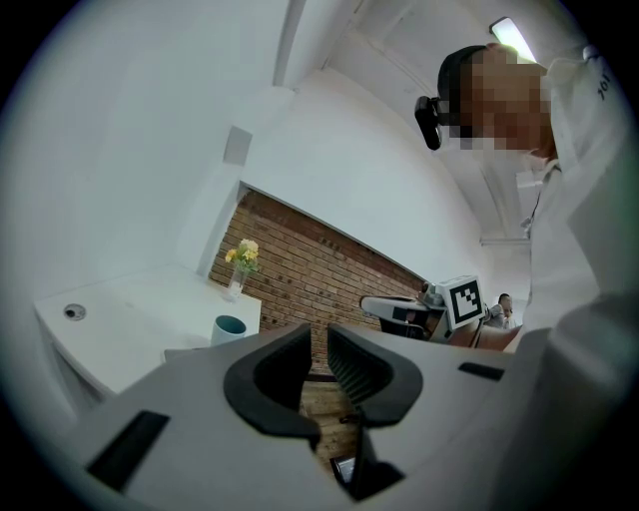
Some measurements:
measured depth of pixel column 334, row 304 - 130.0 cm
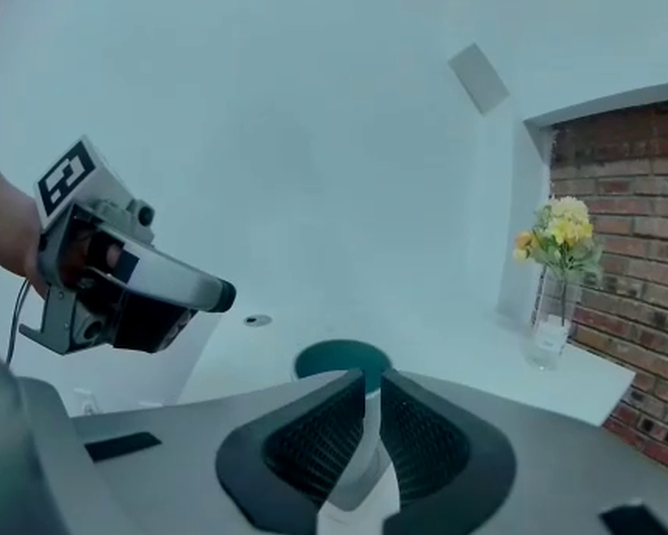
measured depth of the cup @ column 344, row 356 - 20.4 cm
